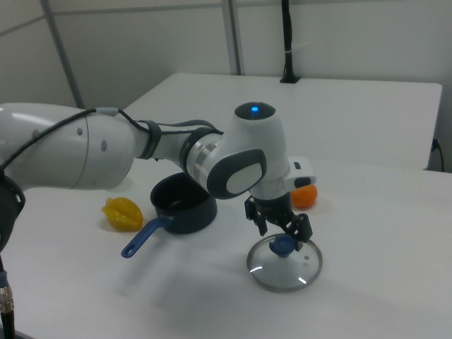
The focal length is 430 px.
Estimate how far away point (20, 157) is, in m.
0.501
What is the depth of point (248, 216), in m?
0.940
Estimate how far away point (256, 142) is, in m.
0.710
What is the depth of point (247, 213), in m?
0.935
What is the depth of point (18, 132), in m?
0.497
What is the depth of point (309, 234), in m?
0.870
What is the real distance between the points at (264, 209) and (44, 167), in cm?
43.9
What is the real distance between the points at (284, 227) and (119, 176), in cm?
40.5
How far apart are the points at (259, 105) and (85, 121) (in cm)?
30.0
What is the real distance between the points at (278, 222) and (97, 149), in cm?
44.0
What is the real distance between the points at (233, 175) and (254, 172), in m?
0.042
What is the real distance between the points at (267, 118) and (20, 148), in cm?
37.2
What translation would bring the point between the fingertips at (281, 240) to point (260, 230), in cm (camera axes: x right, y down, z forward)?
-4.6, -2.1, 0.8
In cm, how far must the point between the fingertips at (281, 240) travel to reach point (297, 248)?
5.1
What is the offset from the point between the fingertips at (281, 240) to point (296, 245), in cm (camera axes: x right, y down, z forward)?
2.5, 0.2, -4.7
